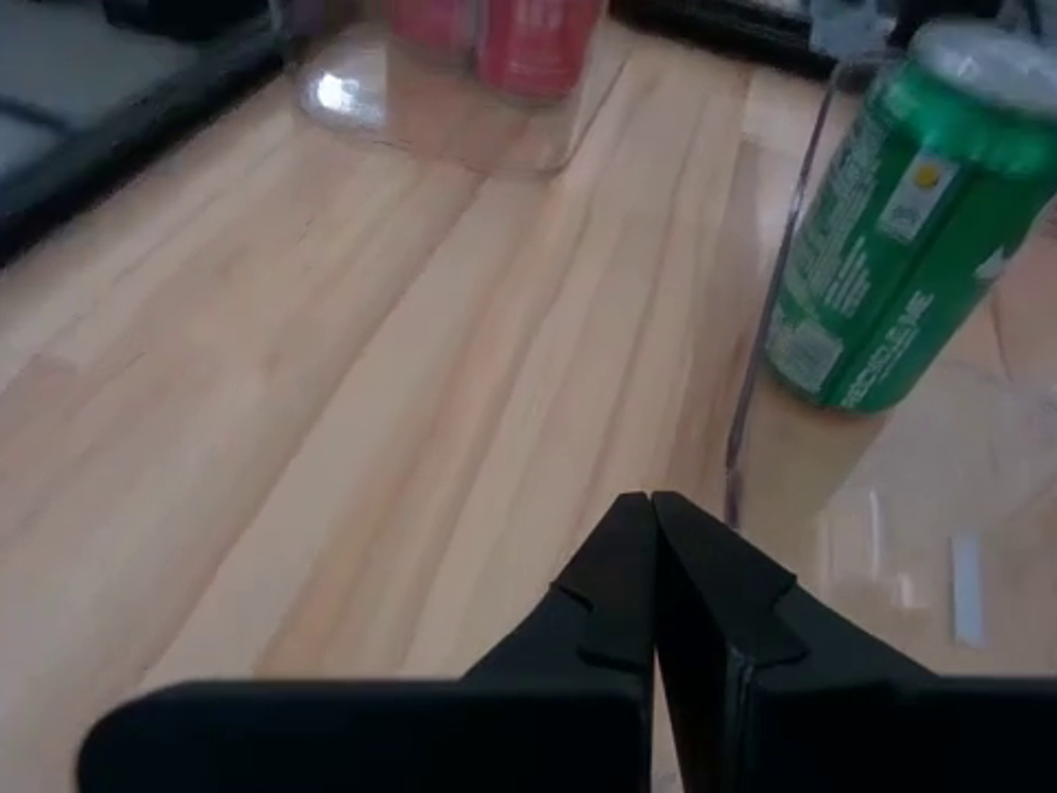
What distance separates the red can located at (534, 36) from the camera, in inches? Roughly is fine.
14 in
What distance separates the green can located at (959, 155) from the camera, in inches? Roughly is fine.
8 in
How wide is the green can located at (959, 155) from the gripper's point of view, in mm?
64 mm
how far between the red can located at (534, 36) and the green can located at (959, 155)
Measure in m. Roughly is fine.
0.24 m
